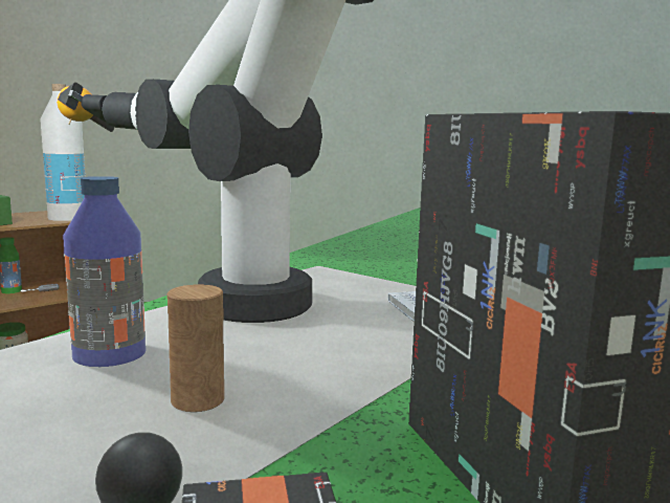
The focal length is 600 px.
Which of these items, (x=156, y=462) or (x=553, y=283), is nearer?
(x=553, y=283)

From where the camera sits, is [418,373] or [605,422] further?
[418,373]

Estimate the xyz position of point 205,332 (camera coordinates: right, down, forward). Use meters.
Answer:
(-0.091, 0.057, 0.419)

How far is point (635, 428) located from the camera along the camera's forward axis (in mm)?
266

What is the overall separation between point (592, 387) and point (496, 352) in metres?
0.06

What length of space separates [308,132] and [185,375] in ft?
1.01

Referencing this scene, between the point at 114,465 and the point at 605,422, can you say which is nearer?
the point at 605,422

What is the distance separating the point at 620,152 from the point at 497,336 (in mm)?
117

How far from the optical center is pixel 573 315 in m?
0.26

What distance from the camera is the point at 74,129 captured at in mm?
1377

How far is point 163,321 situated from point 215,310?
0.735 feet

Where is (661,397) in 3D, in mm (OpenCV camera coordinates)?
(146, 65, 268)

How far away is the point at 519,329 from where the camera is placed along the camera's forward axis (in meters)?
0.29

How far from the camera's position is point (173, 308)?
0.42 meters

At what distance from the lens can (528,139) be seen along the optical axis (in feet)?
0.92

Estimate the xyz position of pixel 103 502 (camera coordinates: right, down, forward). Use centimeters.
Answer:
(-11.6, 12.6, 29.9)

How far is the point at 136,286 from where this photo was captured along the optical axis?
0.51 m

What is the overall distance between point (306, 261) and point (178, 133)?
263 mm

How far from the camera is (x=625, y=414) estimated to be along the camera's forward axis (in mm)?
263

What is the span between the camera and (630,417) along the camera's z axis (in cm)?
26.4

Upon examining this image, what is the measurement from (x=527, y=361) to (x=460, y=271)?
73 millimetres

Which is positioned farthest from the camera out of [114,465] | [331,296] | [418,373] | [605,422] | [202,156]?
[331,296]

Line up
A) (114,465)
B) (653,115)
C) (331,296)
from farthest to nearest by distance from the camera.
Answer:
1. (331,296)
2. (114,465)
3. (653,115)
